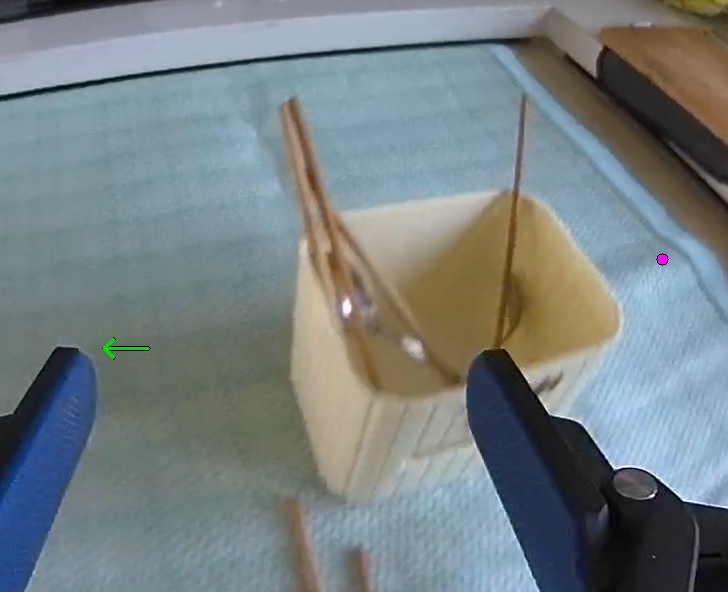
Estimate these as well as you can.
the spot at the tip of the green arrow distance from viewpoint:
42.1 centimeters
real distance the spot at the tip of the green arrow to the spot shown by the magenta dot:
49.1 centimeters
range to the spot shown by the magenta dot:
54.6 centimeters
